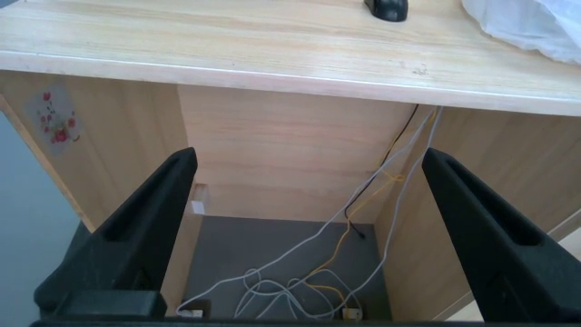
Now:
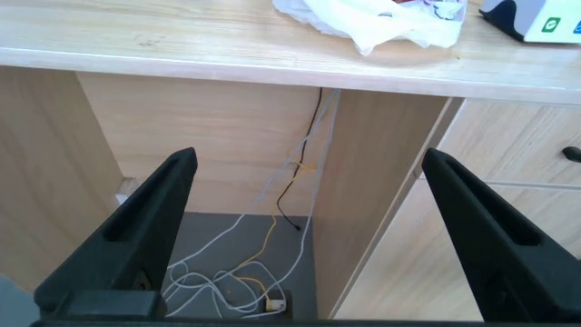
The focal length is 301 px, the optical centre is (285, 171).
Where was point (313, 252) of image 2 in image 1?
[381, 259]
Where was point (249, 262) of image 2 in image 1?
[320, 270]
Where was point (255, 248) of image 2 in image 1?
[324, 256]
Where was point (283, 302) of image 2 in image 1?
[359, 310]
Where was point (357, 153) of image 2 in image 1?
[478, 168]
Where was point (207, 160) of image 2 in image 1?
[286, 168]
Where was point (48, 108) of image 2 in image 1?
[161, 118]
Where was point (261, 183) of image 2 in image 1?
[333, 191]
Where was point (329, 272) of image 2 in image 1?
[420, 281]
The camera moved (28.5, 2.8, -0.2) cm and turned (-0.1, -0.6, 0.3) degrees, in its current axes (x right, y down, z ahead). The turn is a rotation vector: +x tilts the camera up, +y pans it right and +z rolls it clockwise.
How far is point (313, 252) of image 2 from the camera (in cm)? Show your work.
Match in image 1: (381, 259)
Lens distortion: small
With the camera's turn undone = (381, 259) rotated by (0.1, 0.6, -0.3) degrees = (385, 258)
Shift in x = 385 - 313 = 72 px
Pixels from centre = 385 - 285 = 100 px
Depth = (focal length * move right - pixels from centre * move ahead) / shift = (301 * 28.5 - 100 * (-0.2)) / 72 = (8578.5 - (-20)) / 72 = 8598.5 / 72 = 119.4 cm
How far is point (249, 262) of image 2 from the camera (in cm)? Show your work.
Match in image 1: (320, 270)
Lens distortion: small
With the camera's turn undone = (320, 270) rotated by (0.1, 0.6, -0.3) degrees = (324, 269)
Shift in x = 324 - 249 = 75 px
Pixels from centre = 324 - 285 = 39 px
Depth = (focal length * move right - pixels from centre * move ahead) / shift = (301 * 28.5 - 39 * (-0.2)) / 75 = (8578.5 - (-7.8)) / 75 = 8586.3 / 75 = 114.5 cm
